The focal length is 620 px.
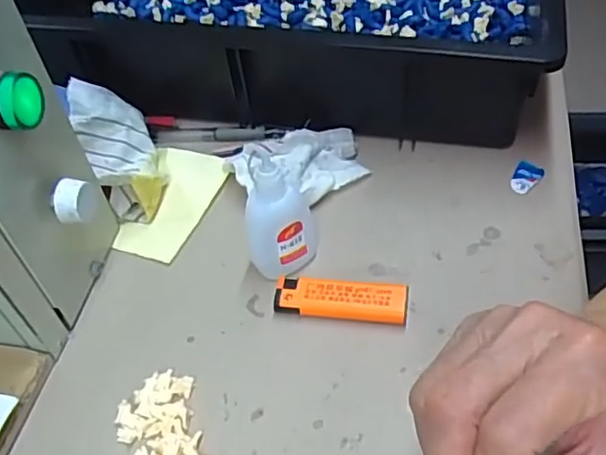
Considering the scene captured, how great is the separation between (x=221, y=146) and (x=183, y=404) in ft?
0.713

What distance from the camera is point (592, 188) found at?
1.033 m

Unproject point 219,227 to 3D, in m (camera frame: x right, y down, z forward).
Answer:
(-0.058, 0.000, 0.434)

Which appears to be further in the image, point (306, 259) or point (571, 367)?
point (306, 259)

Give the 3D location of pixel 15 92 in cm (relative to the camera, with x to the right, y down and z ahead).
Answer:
(-14.0, -6.6, 30.5)

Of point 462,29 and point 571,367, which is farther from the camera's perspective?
point 462,29

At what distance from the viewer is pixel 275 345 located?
14.52 inches

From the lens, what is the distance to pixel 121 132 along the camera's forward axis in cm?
47.2

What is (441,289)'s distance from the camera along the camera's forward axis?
38.3 centimetres

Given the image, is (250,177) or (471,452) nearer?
(471,452)

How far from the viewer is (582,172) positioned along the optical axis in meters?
1.053

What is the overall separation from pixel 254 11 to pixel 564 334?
435 mm

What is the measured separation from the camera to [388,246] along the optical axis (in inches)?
16.10

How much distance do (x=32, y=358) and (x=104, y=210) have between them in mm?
112

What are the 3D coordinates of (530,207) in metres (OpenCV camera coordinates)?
(0.157, -0.014, 0.421)

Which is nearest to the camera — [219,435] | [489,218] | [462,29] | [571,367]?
[571,367]

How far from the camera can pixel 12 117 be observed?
1.001 feet

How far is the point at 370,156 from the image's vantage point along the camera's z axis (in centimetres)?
46.6

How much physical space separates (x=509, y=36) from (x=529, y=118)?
8.2 cm

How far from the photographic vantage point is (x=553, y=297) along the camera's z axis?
36.8 centimetres

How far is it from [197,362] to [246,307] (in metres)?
0.046

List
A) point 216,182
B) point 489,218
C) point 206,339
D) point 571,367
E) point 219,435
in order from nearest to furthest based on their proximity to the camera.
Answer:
point 571,367, point 219,435, point 206,339, point 489,218, point 216,182

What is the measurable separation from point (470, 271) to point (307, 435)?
14.8cm
